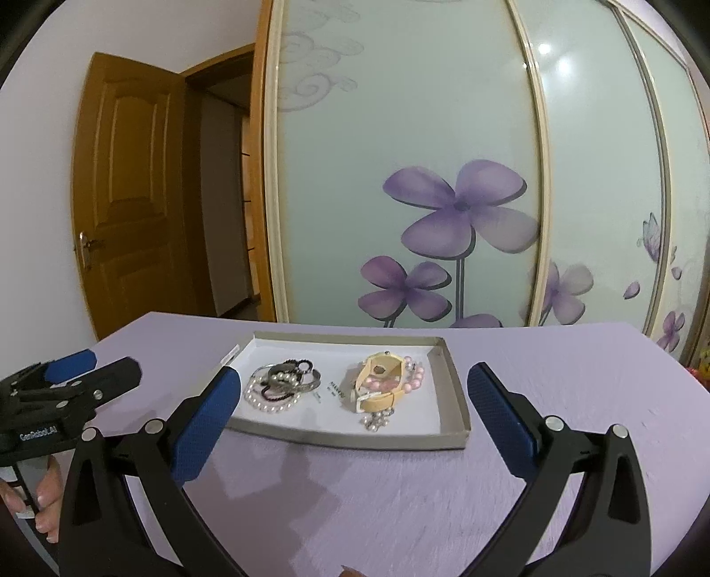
<question>Which has more distance from the camera: point (214, 245) or point (421, 303)?</question>
<answer>Point (214, 245)</answer>
<question>So how far away from us is point (487, 156) in this picture, in inches?</question>
<answer>25.2 inches</answer>
<question>What distance is point (259, 262) from the camera at, in inches?</question>
<answer>31.7 inches</answer>
<question>Could you estimate how far point (322, 92) is from the camera, in inches?</question>
<answer>25.3 inches</answer>
<question>As seen in the photo, which lies farther from the camera: point (326, 102) or point (546, 390)?</question>
<answer>Point (326, 102)</answer>
<question>So how far is point (259, 262) from point (326, 102), in inches?</question>
<answer>20.6 inches</answer>
<question>Estimate the true distance between point (546, 390) and point (214, 245). I need it in inches.</question>
<answer>89.9 inches</answer>
